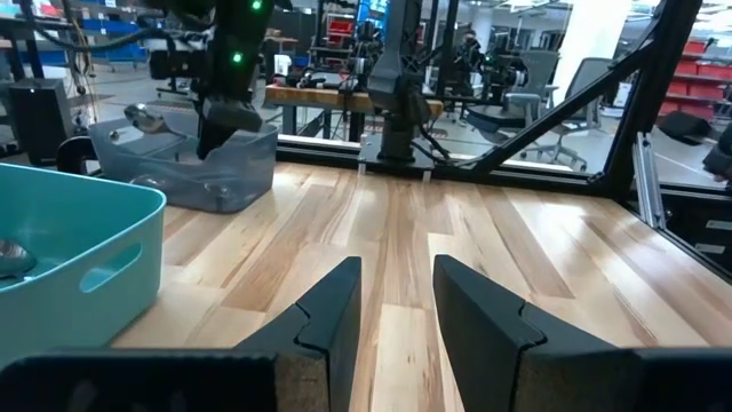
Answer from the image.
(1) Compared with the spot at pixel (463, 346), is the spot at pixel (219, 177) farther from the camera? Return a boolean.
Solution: True
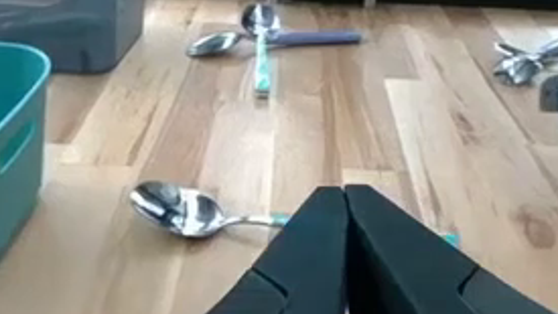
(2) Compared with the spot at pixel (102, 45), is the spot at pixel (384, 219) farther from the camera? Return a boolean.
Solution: False
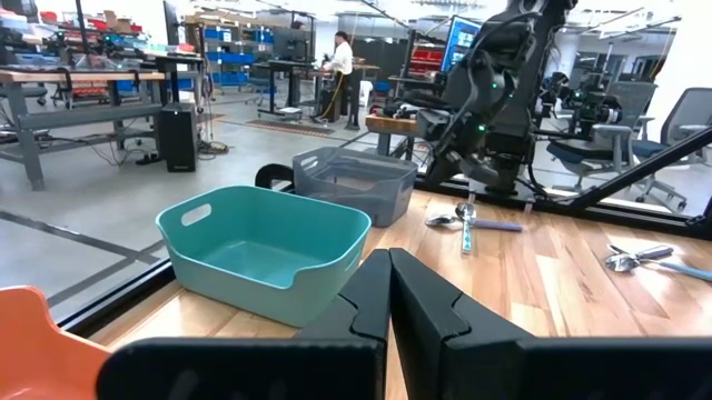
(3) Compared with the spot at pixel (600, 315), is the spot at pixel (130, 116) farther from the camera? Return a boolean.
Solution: True
